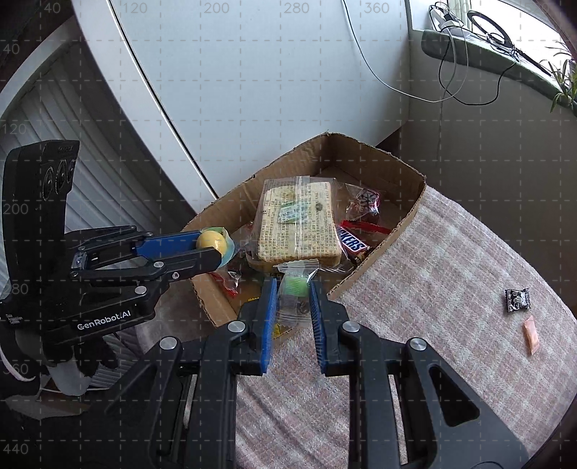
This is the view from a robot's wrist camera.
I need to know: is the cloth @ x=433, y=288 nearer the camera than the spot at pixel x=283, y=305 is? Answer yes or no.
No.

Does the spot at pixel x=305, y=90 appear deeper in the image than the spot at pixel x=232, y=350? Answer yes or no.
Yes.

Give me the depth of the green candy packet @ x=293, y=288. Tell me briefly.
Depth: 122 mm.

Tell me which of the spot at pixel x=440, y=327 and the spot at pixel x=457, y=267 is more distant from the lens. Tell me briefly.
Looks like the spot at pixel x=457, y=267.

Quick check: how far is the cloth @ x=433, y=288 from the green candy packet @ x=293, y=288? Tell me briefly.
Just about 178 mm.

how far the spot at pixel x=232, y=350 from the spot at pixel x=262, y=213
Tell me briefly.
My estimate is 176 mm.

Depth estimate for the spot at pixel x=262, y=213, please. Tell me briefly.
It's roughly 235 mm from the lens.

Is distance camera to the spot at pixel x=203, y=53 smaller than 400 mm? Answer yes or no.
Yes.

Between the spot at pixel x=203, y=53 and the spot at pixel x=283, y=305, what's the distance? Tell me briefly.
Estimated: 279 mm.

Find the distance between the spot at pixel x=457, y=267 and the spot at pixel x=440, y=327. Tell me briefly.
Around 76 mm, point to point.

